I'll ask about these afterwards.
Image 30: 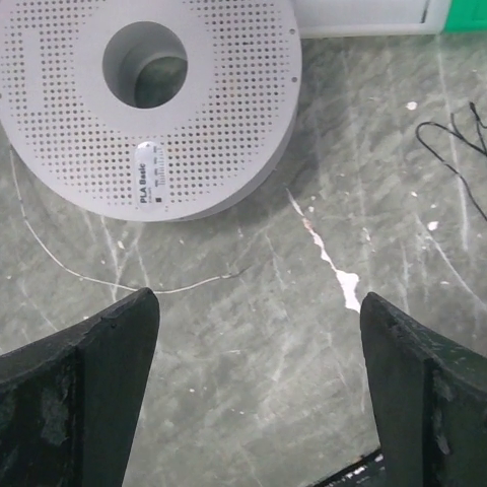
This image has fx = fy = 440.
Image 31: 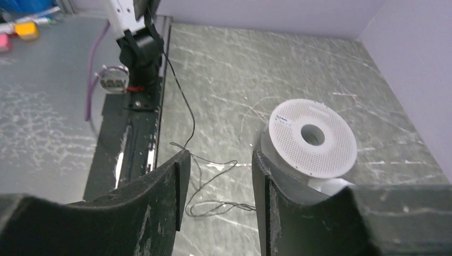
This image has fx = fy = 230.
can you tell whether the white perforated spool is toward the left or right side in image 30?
left

